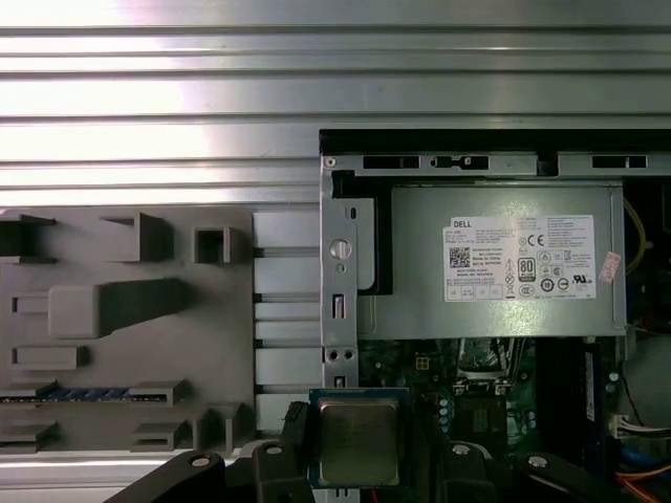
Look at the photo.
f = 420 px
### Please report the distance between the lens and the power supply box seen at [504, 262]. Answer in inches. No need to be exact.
Close to 8in.

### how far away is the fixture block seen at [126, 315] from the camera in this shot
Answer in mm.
I'd say 256mm.

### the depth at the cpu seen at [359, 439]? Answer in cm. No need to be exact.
I'd estimate 15cm.

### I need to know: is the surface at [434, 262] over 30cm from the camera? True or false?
False.

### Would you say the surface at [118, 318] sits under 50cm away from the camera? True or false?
True.

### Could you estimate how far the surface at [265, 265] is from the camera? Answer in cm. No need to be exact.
37cm from the camera.

